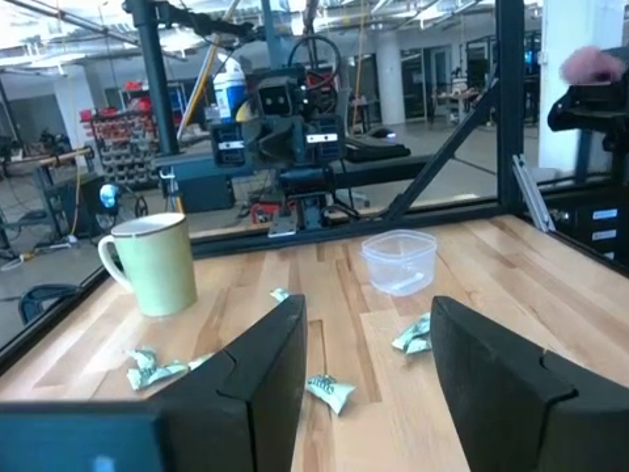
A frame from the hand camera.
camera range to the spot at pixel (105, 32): 318.6 centimeters
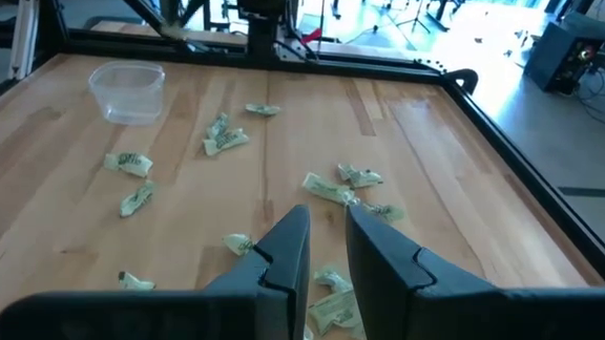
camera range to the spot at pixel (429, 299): 5.7 centimeters
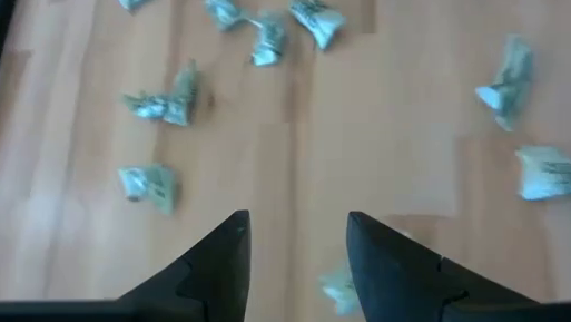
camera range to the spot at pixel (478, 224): 20.8 centimeters
